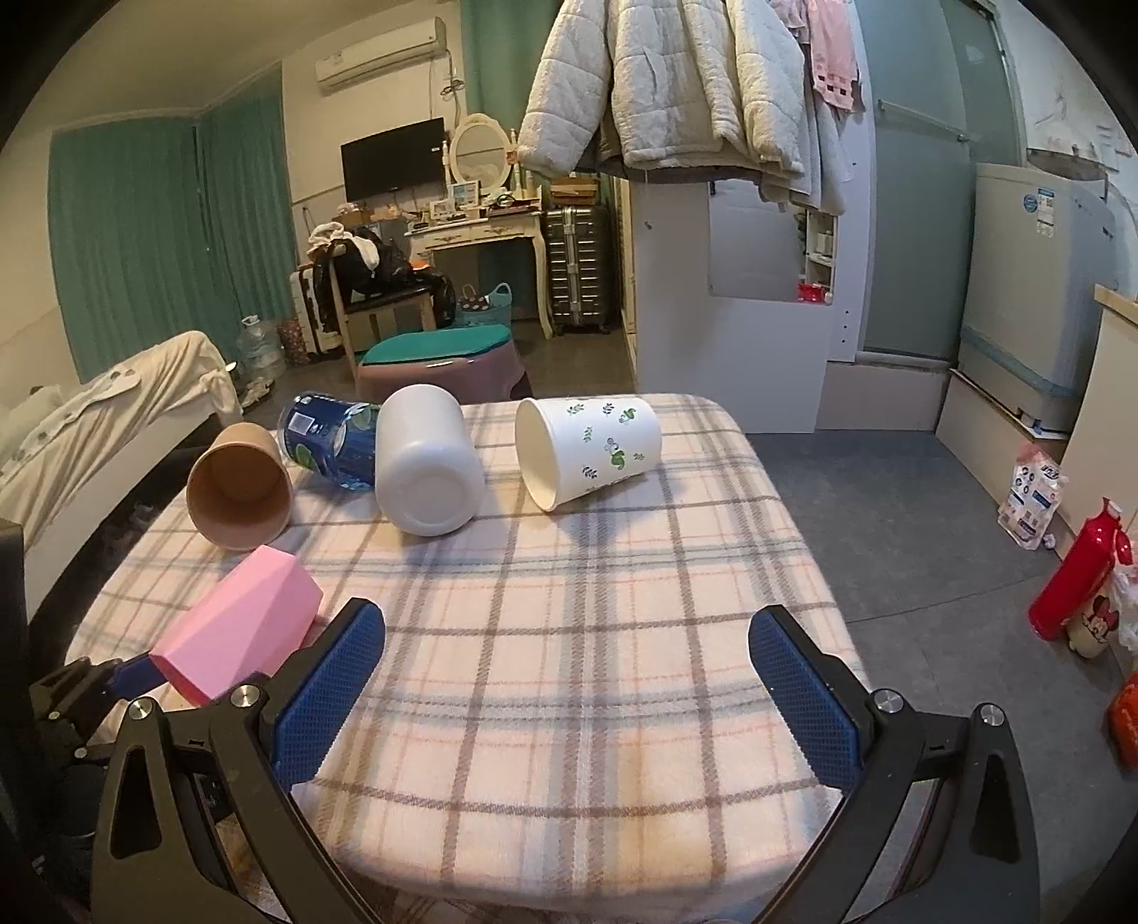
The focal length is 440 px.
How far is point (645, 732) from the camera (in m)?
0.16
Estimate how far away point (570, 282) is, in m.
2.13
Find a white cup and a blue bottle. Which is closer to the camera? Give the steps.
White cup: at (578, 447), depth ≈ 25.3 cm
Blue bottle: at (326, 434), depth ≈ 28.6 cm
Comparison: 25.3 < 28.6
Closer to the camera: white cup
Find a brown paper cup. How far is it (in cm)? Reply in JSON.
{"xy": [239, 489], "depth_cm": 31.2}
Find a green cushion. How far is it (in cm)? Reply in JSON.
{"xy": [456, 341], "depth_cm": 80.4}
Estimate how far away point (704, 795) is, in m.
0.13
